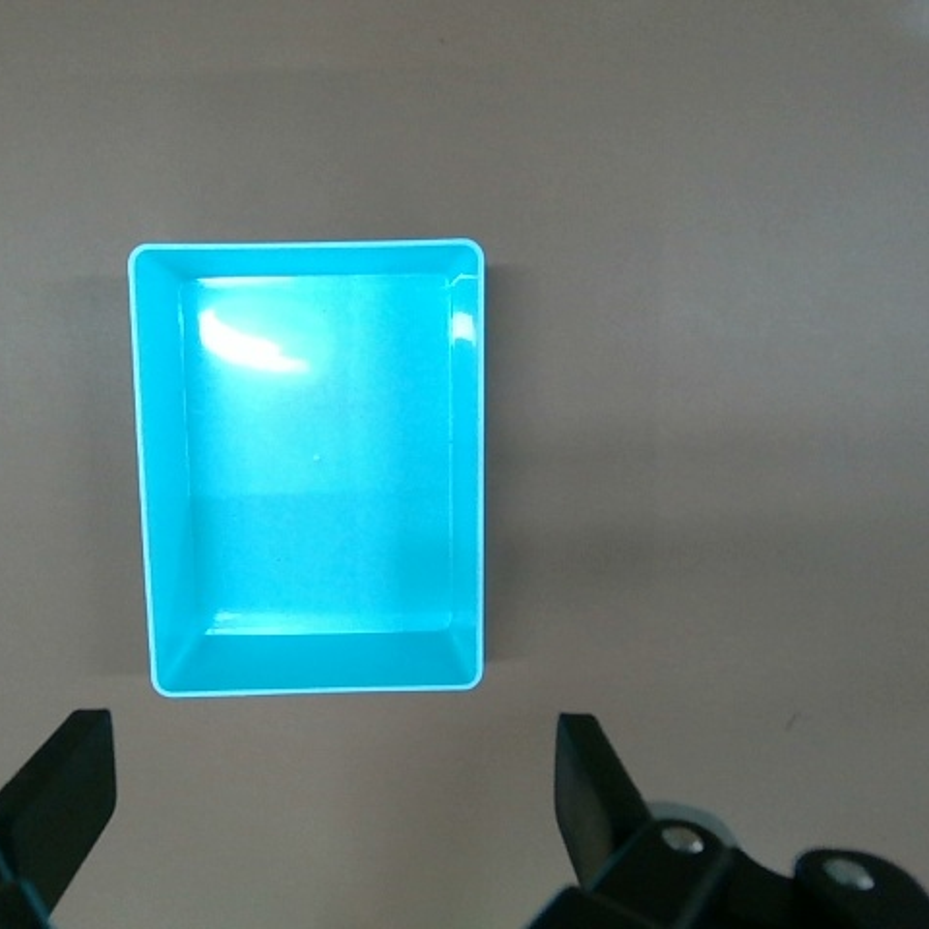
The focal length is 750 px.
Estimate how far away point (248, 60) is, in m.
0.582
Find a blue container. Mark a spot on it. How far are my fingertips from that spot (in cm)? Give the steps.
Where the fingertips would meet: at (334, 756), depth ≈ 16.4 cm
Blue container: at (308, 376), depth ≈ 61.6 cm
Ahead = object depth - fingertip depth = 61.6 - 16.4 = 45.2 cm
Right of the fingertips ≈ -4.9 cm
Down from the fingertips ≈ -14.1 cm
Distance = √(ahead² + right² + down²) = √(45.2² + (-4.9)² + (-14.1)²) = 47.6 cm
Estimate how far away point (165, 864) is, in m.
0.668
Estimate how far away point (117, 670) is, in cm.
64.3
